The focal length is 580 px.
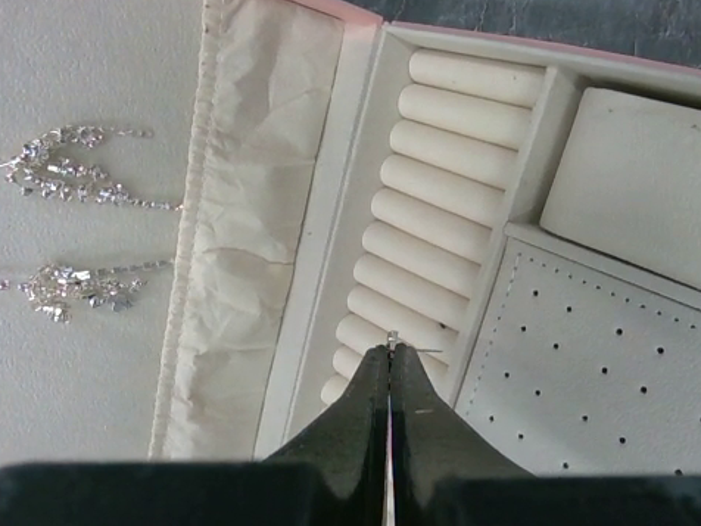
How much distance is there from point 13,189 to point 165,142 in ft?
0.155

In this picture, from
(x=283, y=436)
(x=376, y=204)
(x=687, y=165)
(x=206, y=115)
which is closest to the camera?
(x=687, y=165)

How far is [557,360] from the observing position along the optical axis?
6.69 inches

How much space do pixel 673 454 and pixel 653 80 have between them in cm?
9.9

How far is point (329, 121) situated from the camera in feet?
0.745

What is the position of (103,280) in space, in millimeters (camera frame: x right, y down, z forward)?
(-83, 6, 202)

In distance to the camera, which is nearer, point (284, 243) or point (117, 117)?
point (117, 117)

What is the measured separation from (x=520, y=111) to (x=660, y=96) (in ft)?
0.144

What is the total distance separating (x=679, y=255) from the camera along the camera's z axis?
0.473 ft

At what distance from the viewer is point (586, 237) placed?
6.39 inches

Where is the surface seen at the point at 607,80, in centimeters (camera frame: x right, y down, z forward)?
(7.3, -5.2, 16.1)

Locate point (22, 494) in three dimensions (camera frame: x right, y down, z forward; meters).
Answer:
(-0.019, 0.013, 0.034)

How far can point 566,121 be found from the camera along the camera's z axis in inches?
6.87

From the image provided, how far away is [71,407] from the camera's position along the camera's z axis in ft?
0.704

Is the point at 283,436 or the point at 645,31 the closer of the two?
the point at 645,31

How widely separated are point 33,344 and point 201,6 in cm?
12.3

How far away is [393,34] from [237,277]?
0.105 metres

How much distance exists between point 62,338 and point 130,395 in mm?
37

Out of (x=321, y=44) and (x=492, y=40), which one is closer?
(x=492, y=40)

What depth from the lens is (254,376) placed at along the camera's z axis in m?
0.251

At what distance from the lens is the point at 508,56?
0.581 feet

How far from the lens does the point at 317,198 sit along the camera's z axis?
0.232 m

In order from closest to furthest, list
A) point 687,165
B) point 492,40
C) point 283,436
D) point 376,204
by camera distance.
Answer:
1. point 687,165
2. point 492,40
3. point 376,204
4. point 283,436
